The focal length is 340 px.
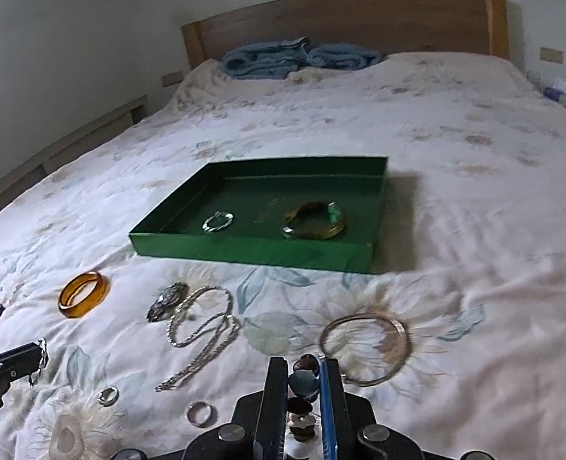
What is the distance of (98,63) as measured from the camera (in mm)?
1691

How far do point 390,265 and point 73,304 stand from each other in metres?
0.379

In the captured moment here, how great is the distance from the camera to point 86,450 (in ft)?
0.628

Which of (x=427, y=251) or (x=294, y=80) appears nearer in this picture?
(x=427, y=251)

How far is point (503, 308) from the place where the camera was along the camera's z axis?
23.2cm

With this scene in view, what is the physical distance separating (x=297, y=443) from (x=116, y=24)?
248.1cm

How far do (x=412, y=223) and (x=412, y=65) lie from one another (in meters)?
1.259

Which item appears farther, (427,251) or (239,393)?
(427,251)

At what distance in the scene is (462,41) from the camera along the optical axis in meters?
1.431

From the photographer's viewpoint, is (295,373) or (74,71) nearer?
(295,373)

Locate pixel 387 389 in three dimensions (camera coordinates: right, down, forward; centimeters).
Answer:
(7.1, 10.8, 20.4)

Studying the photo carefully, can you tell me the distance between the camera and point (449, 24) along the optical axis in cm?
140.6

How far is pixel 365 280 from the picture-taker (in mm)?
301

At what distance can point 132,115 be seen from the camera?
2064mm

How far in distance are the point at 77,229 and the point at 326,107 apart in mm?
717

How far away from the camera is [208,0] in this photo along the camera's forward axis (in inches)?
66.64

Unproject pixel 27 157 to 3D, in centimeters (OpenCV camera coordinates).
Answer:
(-126.8, -41.3, 129.5)

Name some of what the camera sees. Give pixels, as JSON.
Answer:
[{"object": "silver bangle", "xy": [364, 339]}, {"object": "greenish bangle", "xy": [315, 223]}, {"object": "dark beaded bracelet", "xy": [301, 407]}]
